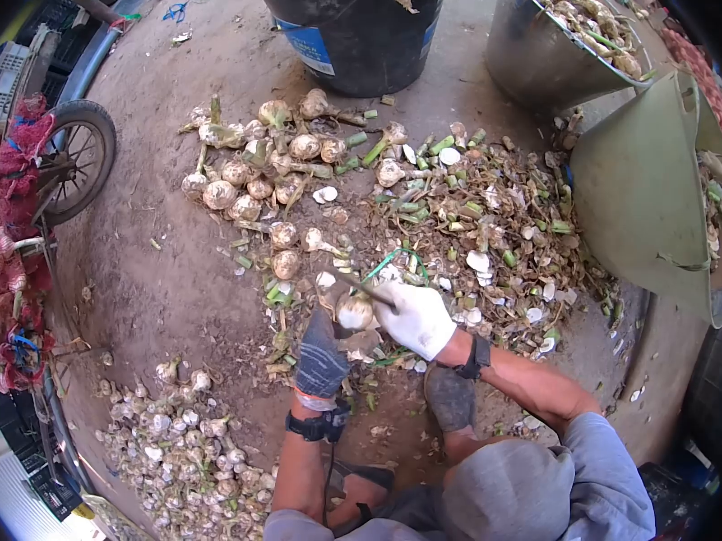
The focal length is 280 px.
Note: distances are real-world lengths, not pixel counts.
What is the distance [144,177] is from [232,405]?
0.641 metres

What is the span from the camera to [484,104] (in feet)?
1.547

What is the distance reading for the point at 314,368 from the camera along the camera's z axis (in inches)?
13.03

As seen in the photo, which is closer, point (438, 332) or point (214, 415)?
point (438, 332)

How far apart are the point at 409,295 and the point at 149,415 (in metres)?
0.831

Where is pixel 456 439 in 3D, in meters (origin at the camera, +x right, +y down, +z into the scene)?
(0.188, 0.325, 0.442)

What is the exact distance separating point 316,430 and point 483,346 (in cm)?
25.1

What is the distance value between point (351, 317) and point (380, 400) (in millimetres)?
298

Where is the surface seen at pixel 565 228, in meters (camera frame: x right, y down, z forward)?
(0.403, -0.085, 0.432)

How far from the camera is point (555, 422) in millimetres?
268

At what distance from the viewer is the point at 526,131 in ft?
1.554

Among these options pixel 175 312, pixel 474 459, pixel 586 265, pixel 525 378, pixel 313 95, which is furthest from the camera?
pixel 175 312

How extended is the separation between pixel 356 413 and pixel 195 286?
465 millimetres

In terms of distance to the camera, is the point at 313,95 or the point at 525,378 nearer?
the point at 525,378

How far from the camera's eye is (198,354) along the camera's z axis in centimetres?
57.5

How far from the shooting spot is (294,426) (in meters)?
0.325

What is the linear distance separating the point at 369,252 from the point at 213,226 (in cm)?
34.0

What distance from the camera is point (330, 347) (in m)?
0.336

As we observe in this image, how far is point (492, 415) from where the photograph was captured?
0.538 meters

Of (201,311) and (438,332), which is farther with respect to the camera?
(201,311)

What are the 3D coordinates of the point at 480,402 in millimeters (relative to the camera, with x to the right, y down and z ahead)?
(276, 299, 540)

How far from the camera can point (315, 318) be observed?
1.160ft

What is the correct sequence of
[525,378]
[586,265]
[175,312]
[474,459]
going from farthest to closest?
[175,312] → [586,265] → [525,378] → [474,459]
